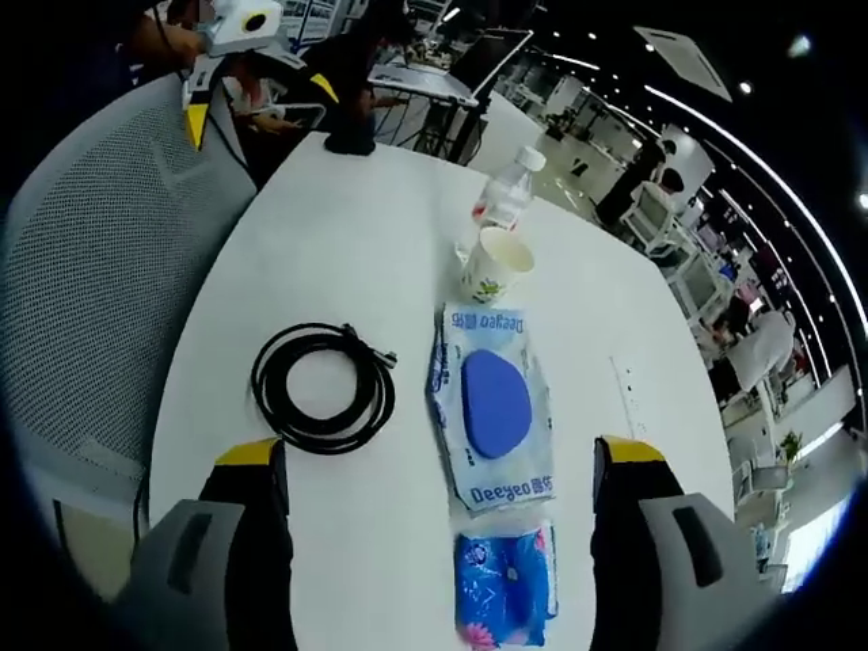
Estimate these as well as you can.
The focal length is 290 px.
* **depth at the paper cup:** 29.6 centimetres
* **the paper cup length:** 9.1 centimetres
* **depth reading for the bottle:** 30.5 centimetres
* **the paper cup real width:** 5.5 centimetres
